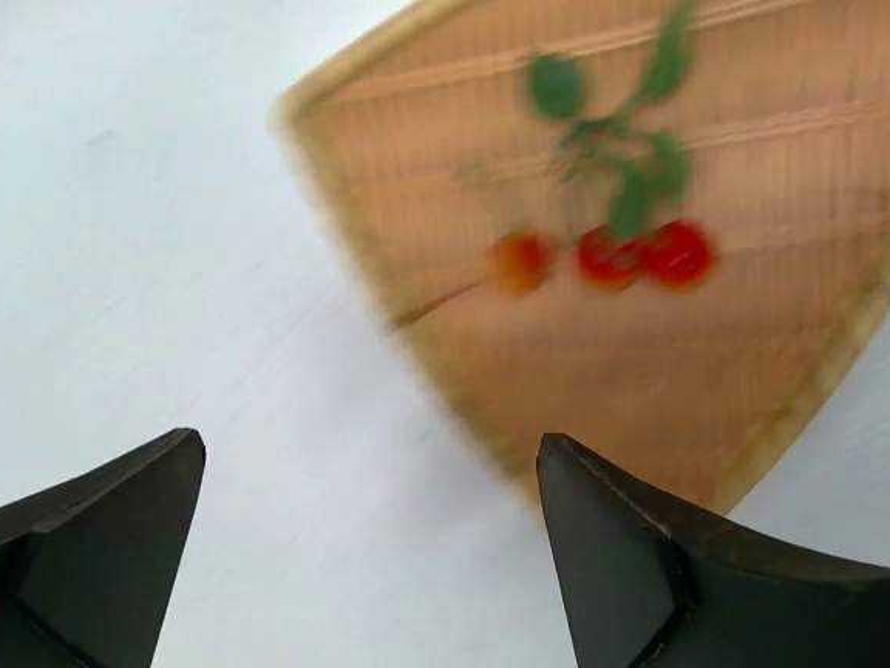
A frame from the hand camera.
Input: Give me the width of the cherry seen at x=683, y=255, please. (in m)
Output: It measures about 0.023 m.
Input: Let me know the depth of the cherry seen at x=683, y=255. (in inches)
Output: The camera is 8.6 in from the cherry seen at x=683, y=255.
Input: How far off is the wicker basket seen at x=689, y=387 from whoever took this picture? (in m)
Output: That's 0.221 m.
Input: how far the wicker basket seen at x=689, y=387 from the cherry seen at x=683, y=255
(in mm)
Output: Just about 48 mm.
